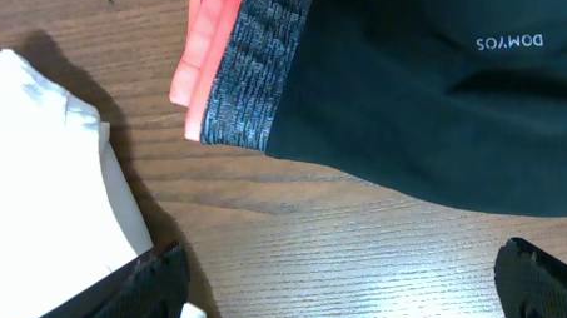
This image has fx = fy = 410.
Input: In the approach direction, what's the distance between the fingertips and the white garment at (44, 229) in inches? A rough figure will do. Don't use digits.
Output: four inches
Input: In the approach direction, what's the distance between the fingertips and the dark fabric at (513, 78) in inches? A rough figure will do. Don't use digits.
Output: six inches
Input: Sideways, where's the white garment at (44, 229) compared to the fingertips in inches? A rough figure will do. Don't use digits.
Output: left six inches
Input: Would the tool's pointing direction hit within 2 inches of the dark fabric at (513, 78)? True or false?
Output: false
